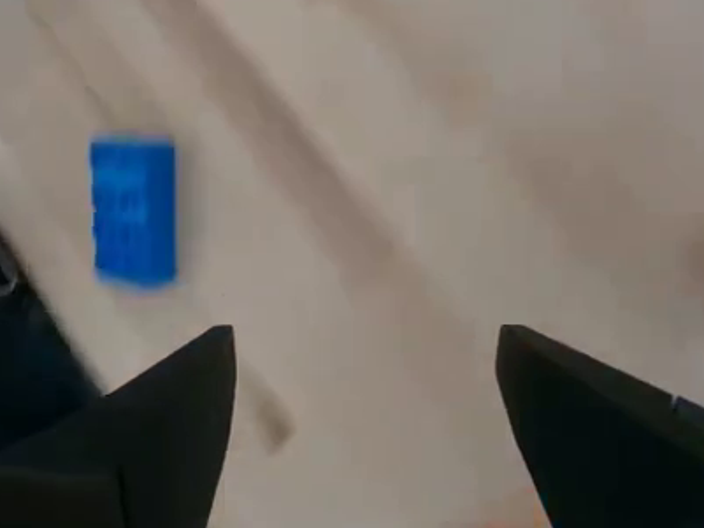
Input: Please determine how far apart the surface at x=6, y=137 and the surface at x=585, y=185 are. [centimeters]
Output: 29.5
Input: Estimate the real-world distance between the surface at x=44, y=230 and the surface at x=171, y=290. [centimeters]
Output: 9.4
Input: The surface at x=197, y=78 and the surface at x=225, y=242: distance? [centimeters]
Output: 7.2
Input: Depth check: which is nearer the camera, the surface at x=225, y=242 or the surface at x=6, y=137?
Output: surface at x=225, y=242
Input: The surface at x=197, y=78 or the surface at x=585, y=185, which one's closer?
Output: surface at x=585, y=185
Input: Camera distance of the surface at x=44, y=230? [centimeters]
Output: 30.2
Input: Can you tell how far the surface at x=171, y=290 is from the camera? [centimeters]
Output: 27.0
